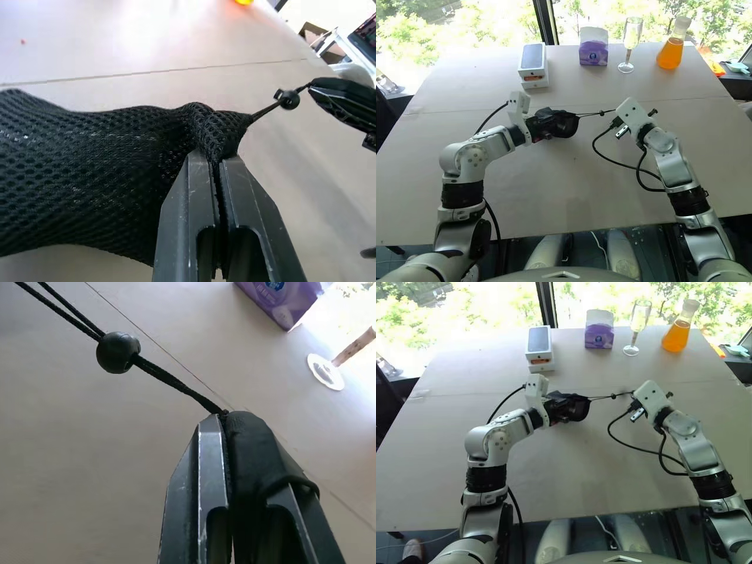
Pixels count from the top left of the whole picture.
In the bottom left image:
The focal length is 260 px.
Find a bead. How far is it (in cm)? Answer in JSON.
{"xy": [118, 352], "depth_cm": 10.1}
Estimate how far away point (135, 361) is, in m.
0.107
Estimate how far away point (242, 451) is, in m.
0.065
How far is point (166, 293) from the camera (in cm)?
25.9
